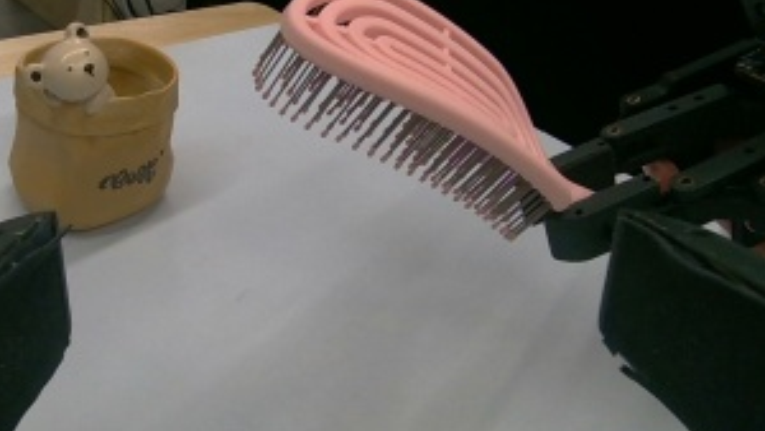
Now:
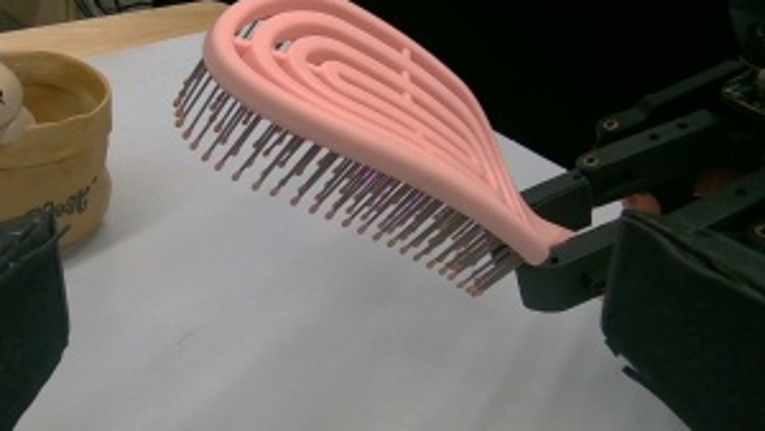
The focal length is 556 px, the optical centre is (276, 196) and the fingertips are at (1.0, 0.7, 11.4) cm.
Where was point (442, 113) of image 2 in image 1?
[478, 83]
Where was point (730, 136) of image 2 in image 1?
[743, 106]
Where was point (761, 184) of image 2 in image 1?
out of view
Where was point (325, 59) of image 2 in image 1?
[379, 34]
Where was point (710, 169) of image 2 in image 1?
[725, 137]
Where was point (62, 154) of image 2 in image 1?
[137, 125]
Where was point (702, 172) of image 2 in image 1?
[718, 139]
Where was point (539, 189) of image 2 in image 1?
[566, 155]
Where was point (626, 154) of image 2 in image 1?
[646, 123]
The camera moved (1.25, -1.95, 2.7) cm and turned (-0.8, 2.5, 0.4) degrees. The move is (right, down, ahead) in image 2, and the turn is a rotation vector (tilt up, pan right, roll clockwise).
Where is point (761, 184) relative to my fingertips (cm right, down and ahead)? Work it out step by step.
Match in image 1: out of view, so can't triangulate
Estimated depth ≈ 16.8 cm
Right of the camera ≈ 14.8 cm
Down from the camera ≈ -0.4 cm
From the fingertips = (right, down, depth) − fingertips = (14.8, -0.4, 16.8) − (1.0, 0.7, 11.4) = (13.8, -1.1, 5.4) cm
Is that point where the fingertips would close? no
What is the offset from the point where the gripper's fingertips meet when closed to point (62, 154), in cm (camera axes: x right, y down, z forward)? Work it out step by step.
Match in image 1: (137, 125)
Lens distortion: small
With the camera's turn undone = (137, 125) rotated by (0.8, -2.5, -0.4) degrees = (110, 117)
Disparity in x = 110 − 62 = 48 px
Pixels from centre = 110 − 276 = -166 px
Depth = (focal length × move right − pixels from centre × move ahead) ÷ disparity = (556 × 1.25 − (-166) × 2.7) ÷ 48 = (695 − (-448.2)) ÷ 48 = 1143.2 ÷ 48 = 23.8 cm
Right of the camera = (x − centre x) × depth ÷ focal length = (62 − 276) × 23.8 ÷ 556 = -9.2 cm
Down from the camera = (y − centre y) × depth ÷ focal length = (154 − 196) × 23.8 ÷ 556 = -1.8 cm
From the fingertips = (right, down, depth) − fingertips = (-9.2, -1.8, 23.8) − (1.0, 0.7, 11.4) = (-10.2, -2.5, 12.4) cm
Is that point where the fingertips would close? no
